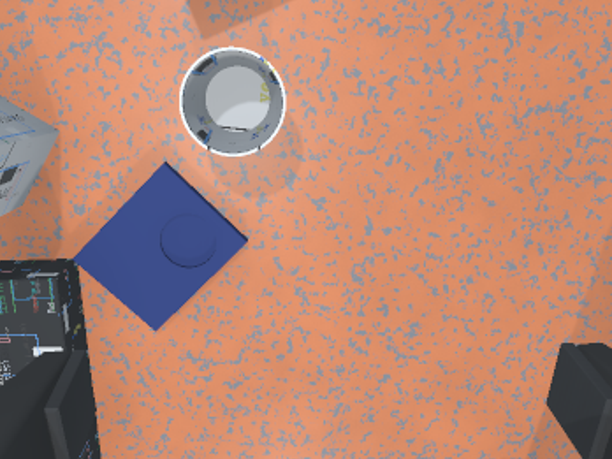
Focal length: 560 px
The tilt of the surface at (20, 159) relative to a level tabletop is 90°.
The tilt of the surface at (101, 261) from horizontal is 0°.
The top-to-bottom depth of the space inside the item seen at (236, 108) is 58mm.
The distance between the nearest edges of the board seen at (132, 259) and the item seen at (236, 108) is 35mm.
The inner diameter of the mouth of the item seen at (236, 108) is 47mm.
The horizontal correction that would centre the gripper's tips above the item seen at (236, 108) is 50mm.
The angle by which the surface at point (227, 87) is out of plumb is 90°.
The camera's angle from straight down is 15°.
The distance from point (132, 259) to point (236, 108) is 109mm.
